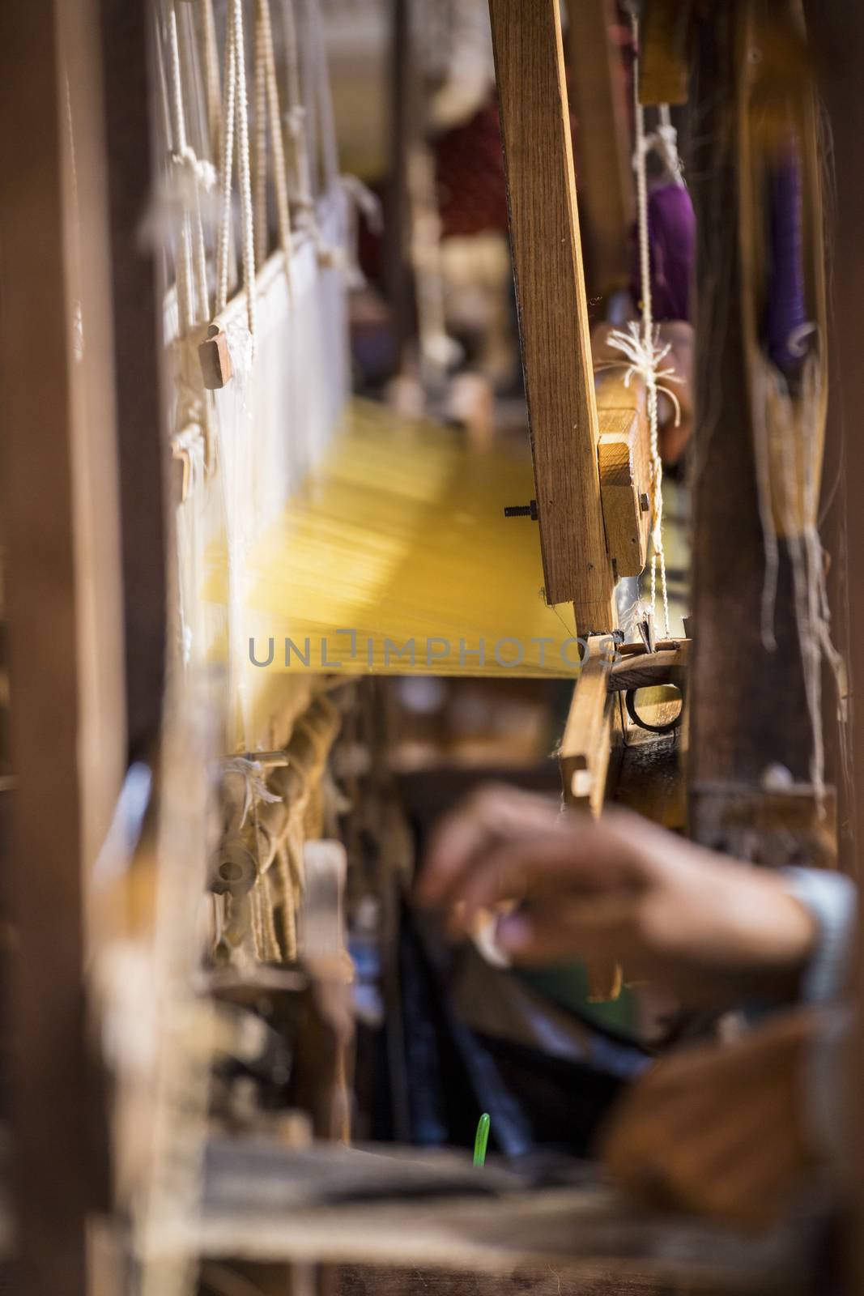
Does point (796, 173) lie farther from the camera than point (118, 1032)? Format: JSON
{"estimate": true}

How much more distant than point (57, 856) is the purple yarn at pixel (785, 267)? (in cm) Format: JSON
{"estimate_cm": 22.0}

Kindly provide the distance between the purple yarn at pixel (785, 267) and point (796, 173). (in cm) Format: JSON
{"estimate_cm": 6.3}

